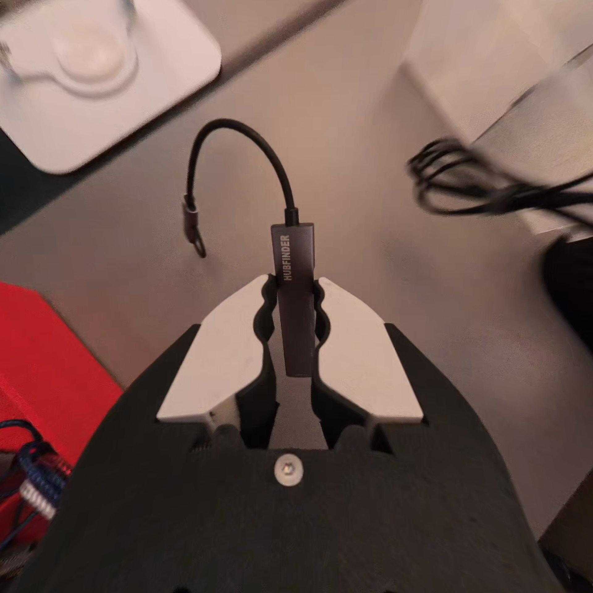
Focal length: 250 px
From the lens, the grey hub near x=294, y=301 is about 14.6 centimeters away.
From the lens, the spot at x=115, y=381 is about 22.9 centimeters away.
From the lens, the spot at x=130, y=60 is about 25.9 centimeters away.
